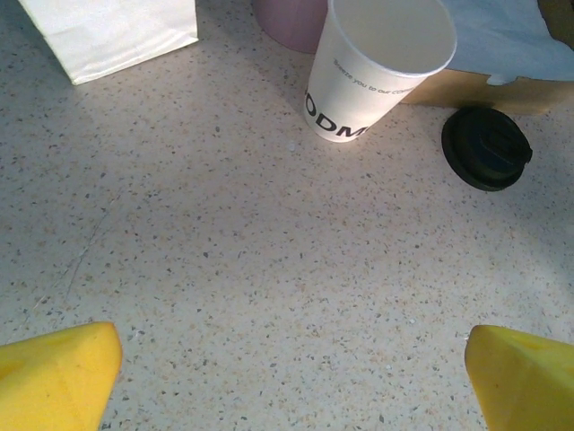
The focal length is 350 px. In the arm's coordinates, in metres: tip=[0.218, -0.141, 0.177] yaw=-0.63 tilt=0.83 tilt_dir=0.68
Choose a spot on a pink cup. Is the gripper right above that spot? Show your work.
Pink cup: pixel (293, 22)
Going straight down, the gripper lands at: (231, 335)
Gap right in the picture ~ 0.037 m
Gap up in the picture ~ 0.260 m
Picture right, in the arm's axes = (cos(yaw), sin(yaw)) = (cos(-0.63), sin(-0.63)) = (0.808, -0.589)
Picture up, in the arm's axes = (-sin(yaw), cos(yaw)) = (0.589, 0.808)
Move = gap right * picture right + gap up * picture up = 0.037 * (0.808, -0.589) + 0.260 * (0.589, 0.808) = (0.183, 0.188) m
New position = tip + move = (0.218, -0.141) + (0.183, 0.188) = (0.401, 0.047) m
Distance to move = sqrt(0.183**2 + 0.188**2) = 0.262 m
Lined up (within 0.02 m)? 0.262 >= 0.02, so no
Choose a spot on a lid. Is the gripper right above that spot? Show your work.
Lid: pixel (487, 150)
Going straight down, the gripper lands at: (231, 335)
Gap right in the picture ~ 0.226 m
Gap up in the picture ~ 0.164 m
Picture right, in the arm's axes = (cos(yaw), sin(yaw)) = (cos(-0.63), sin(-0.63)) = (0.808, -0.589)
Picture up, in the arm's axes = (-sin(yaw), cos(yaw)) = (0.589, 0.808)
Move = gap right * picture right + gap up * picture up = 0.226 * (0.808, -0.589) + 0.164 * (0.589, 0.808) = (0.279, -0.001) m
New position = tip + move = (0.218, -0.141) + (0.279, -0.001) = (0.497, -0.142) m
Distance to move = sqrt(0.279**2 + (-0.001)**2) = 0.279 m
Lined up (within 0.02 m)? 0.279 >= 0.02, so no
